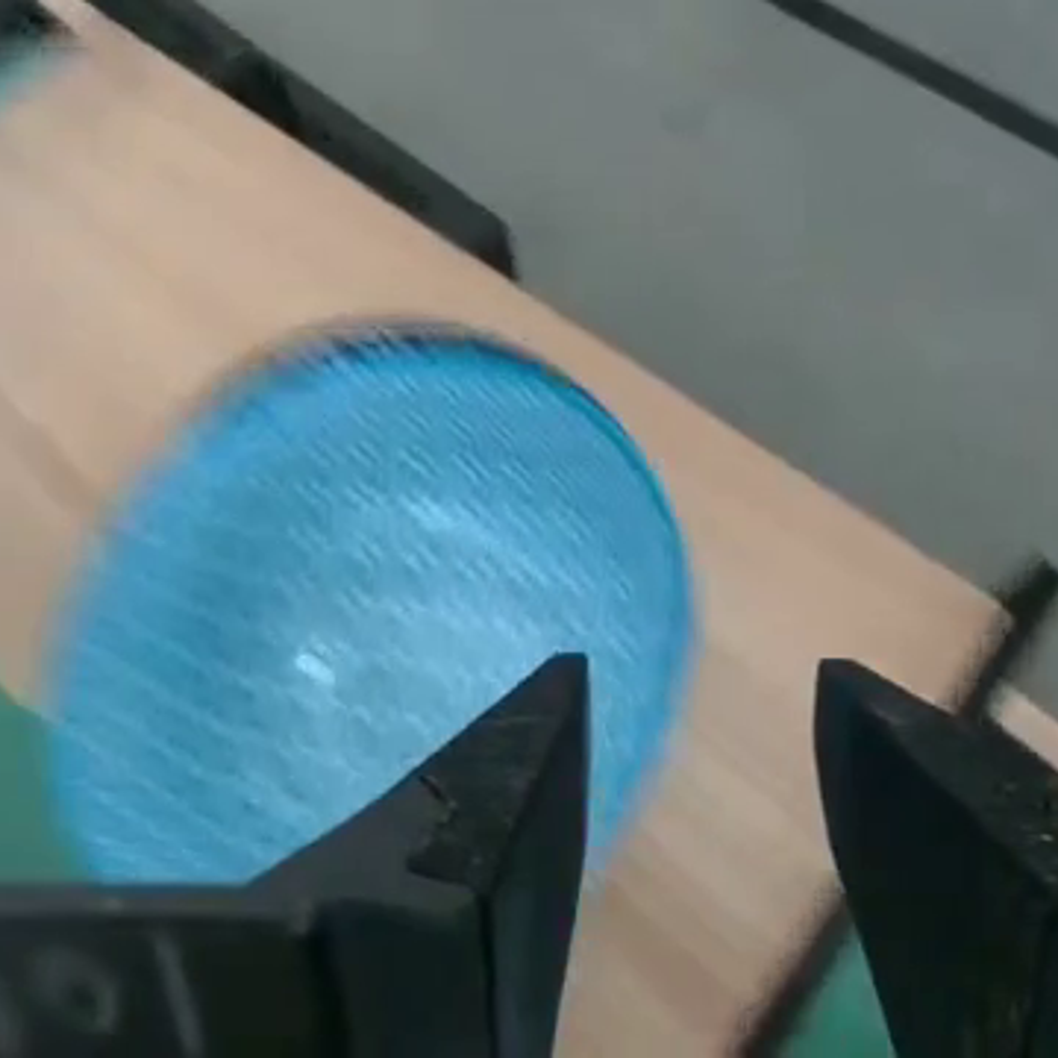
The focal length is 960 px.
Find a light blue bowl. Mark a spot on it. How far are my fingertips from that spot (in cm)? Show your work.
Where the fingertips would meet: at (717, 700), depth ≈ 10.9 cm
Light blue bowl: at (392, 530), depth ≈ 19.3 cm
Ahead = object depth − fingertip depth = 19.3 − 10.9 = 8.4 cm
Right of the fingertips ≈ -5.8 cm
Down from the fingertips ≈ -2.0 cm
Straight-line distance = √(ahead² + right² + down²) = √(8.4² + (-5.8)² + (-2.0)²) = 10.4 cm
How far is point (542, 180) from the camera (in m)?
1.56
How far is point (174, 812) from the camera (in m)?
0.17
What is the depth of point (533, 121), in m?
1.62
